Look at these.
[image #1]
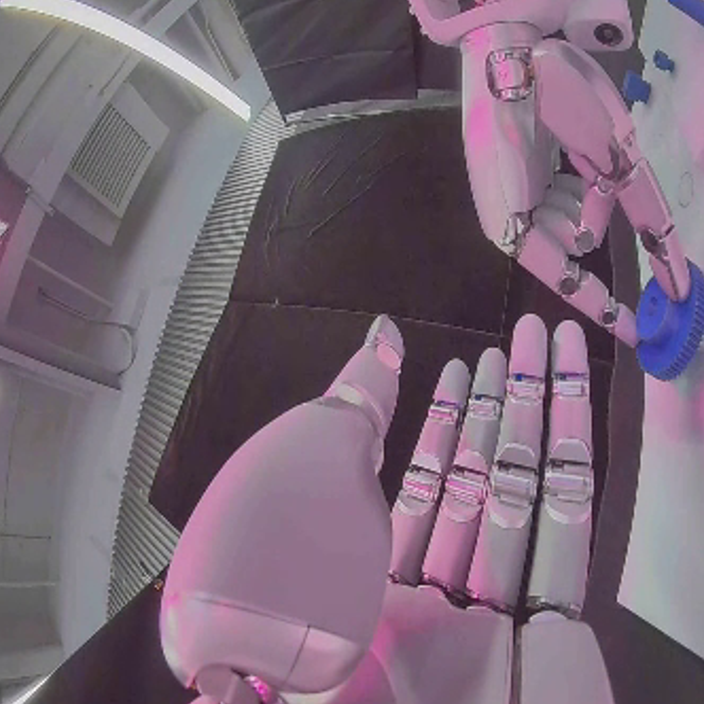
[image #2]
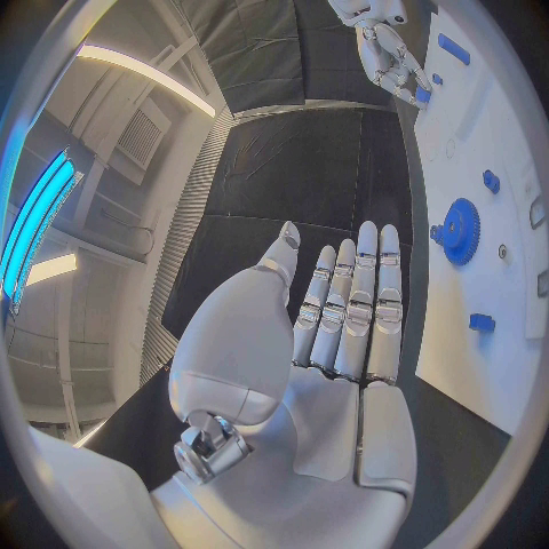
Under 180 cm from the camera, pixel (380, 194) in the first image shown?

Yes

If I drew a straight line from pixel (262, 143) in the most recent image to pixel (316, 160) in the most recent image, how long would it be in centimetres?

43.1

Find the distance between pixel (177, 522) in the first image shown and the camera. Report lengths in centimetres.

86.7

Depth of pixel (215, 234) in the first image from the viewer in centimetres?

132.8

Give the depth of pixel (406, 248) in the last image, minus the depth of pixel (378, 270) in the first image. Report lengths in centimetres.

-30.7

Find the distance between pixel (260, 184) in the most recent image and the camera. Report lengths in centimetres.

87.9

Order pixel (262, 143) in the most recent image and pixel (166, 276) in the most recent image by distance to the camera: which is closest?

pixel (262, 143) in the most recent image

